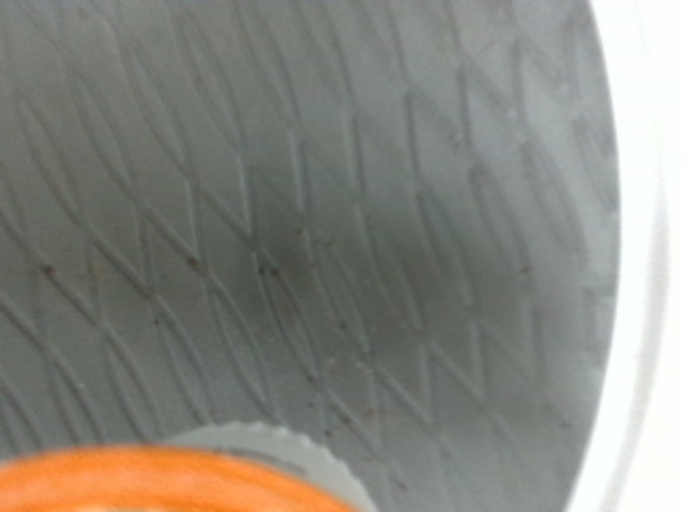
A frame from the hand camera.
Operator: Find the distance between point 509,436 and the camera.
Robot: 11.8 centimeters.
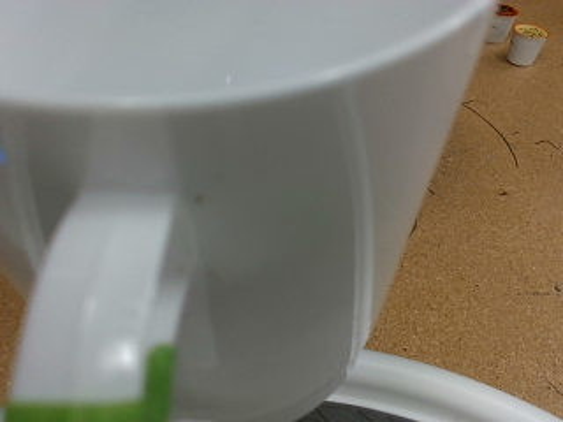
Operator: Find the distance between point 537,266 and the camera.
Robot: 46.1 centimeters.
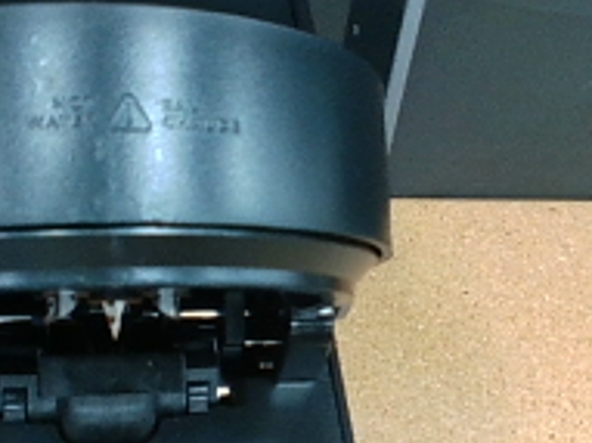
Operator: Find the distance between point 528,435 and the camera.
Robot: 54.9 centimeters.
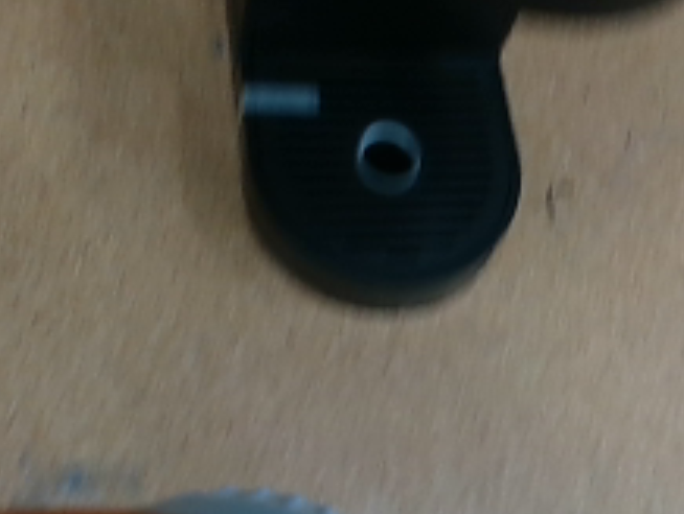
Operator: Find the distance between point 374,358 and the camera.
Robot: 39.8 centimeters.
